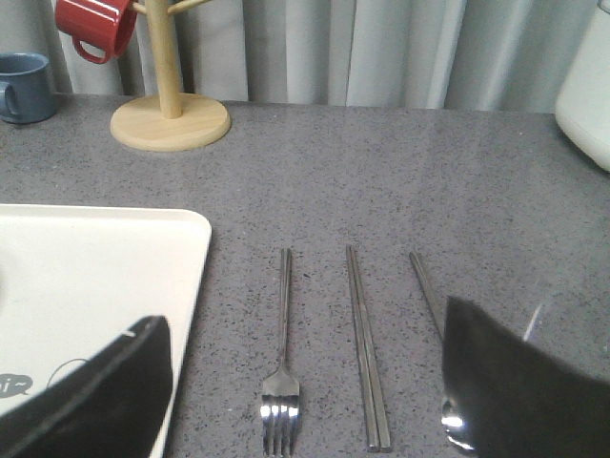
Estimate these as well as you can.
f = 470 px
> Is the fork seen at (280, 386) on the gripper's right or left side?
Left
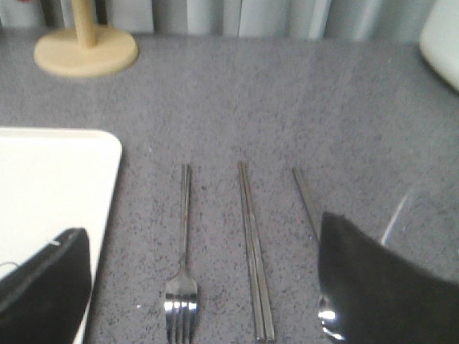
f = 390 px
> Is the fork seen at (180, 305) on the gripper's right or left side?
Left
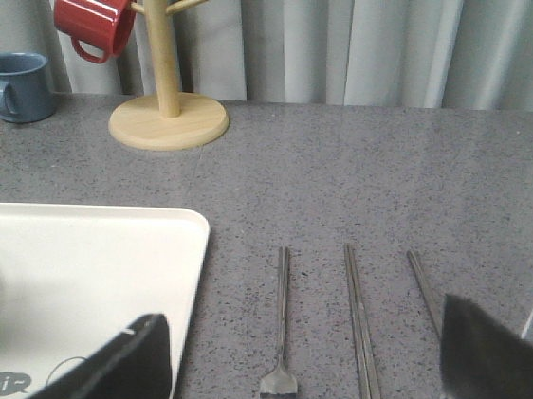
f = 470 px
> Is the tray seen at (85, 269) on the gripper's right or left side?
Left
